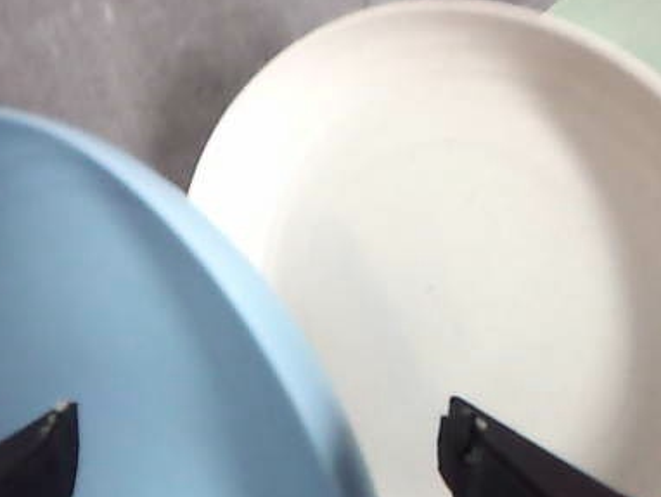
gripper-frame in-plane end effector move to the plate @ (485, 206) ... 6.9 cm right / 0.4 cm up
